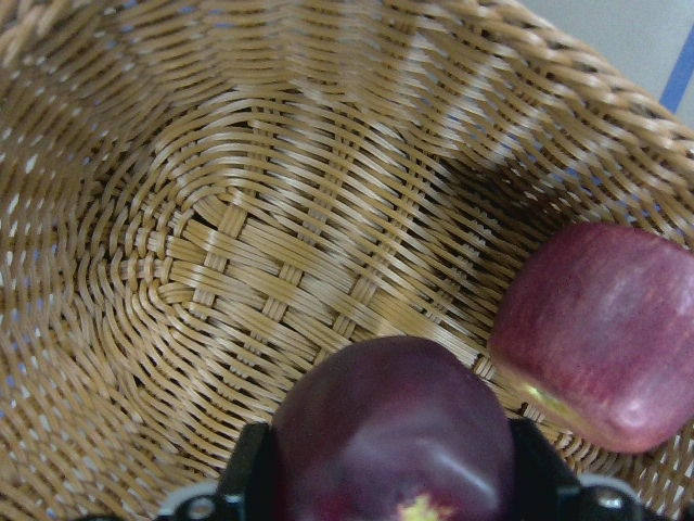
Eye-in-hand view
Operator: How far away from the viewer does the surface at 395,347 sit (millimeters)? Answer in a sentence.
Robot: The camera is 145 mm from the surface at 395,347.
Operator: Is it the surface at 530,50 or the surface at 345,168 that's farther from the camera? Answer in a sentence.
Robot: It would be the surface at 345,168.
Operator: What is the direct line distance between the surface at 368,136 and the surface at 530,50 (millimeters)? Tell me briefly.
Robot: Roughly 73 mm in a straight line.
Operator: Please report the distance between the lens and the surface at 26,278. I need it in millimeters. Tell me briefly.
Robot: Estimated at 190 mm.
